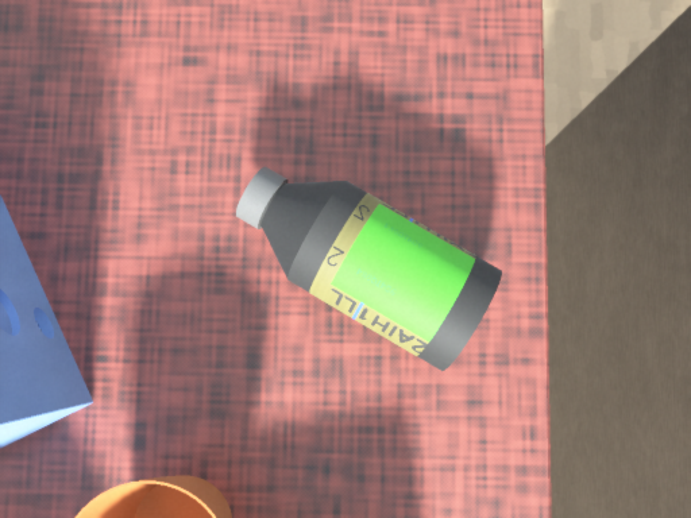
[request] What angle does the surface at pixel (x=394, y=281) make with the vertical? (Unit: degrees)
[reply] approx. 79 degrees
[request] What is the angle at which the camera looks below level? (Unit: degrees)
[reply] approx. 83 degrees
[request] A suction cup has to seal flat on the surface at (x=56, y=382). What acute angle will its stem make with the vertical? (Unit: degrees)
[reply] approx. 90 degrees
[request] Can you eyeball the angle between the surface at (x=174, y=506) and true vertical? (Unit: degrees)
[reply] approx. 90 degrees
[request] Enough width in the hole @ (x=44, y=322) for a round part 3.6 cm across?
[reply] no
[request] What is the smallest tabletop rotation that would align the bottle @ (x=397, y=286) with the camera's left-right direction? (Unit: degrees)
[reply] approx. 31 degrees
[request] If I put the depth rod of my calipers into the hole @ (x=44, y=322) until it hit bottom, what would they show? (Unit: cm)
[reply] approx. 0.6 cm
